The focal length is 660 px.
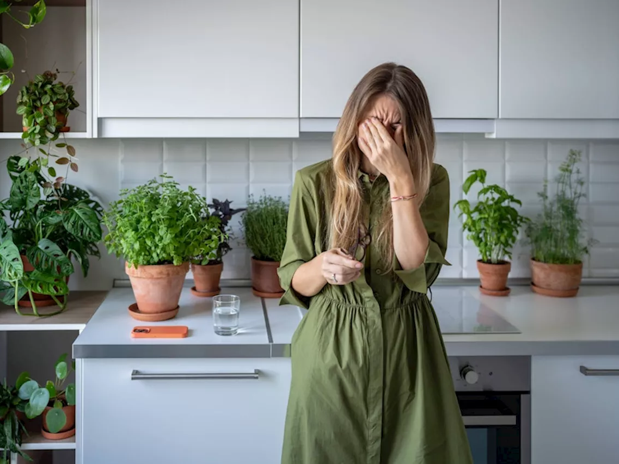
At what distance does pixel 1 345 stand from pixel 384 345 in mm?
1569

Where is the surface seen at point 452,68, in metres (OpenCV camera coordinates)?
(0.44, -0.50, 2.01)

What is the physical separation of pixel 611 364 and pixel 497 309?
15.7 inches

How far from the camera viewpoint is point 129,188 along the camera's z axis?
2374 mm

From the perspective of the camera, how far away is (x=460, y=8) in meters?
2.00

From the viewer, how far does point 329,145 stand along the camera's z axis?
2.41 m

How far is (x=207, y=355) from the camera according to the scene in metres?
1.73

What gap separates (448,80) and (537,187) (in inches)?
26.3

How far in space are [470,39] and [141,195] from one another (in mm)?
1104

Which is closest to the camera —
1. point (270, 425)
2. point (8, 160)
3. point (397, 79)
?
point (397, 79)

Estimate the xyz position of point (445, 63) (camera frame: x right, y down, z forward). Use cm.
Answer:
(42, -52, 201)

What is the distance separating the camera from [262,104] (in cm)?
200

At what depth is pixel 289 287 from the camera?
1532mm

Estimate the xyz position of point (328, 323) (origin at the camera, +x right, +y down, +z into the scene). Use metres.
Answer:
(0.04, 0.21, 1.50)

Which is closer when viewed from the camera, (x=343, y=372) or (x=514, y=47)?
(x=343, y=372)

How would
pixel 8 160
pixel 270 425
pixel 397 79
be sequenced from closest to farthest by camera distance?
pixel 397 79 < pixel 270 425 < pixel 8 160

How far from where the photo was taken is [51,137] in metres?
2.03

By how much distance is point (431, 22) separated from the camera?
1995 millimetres

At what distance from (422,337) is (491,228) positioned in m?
0.91

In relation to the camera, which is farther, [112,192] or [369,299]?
[112,192]

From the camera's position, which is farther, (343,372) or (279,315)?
(279,315)

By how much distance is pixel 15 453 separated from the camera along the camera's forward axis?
6.39ft

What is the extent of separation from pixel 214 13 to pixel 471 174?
1.05 metres
